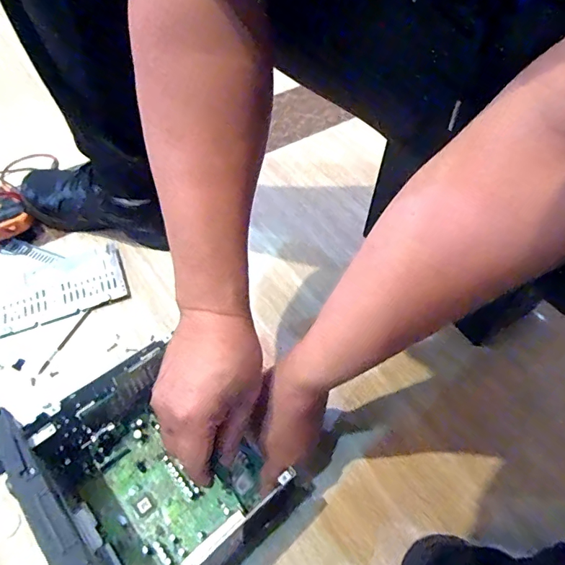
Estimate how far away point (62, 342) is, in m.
0.530
